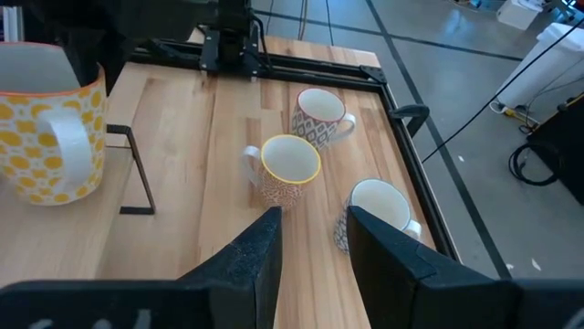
If you removed whichever of the patterned mug at column 288, row 158 or the thin black bent bracket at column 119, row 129 is further left in the image, which would remain? The patterned mug.
If this photo were cropped to just its right half, would most of the thin black bent bracket survive the crop? No.
A hand sweeping in sideways from the left side of the frame would come level with which one first, the white mug at column 374, row 196 or the dotted mug at column 51, row 109? The dotted mug.
If this photo is mirrored horizontally, which side of the white mug at column 374, row 196 will the dotted mug at column 51, row 109 be on, right or left? Right.
If pixel size alone were used to judge real size, would that method underestimate or overestimate the dotted mug at column 51, row 109 relative to the thin black bent bracket? Overestimate.
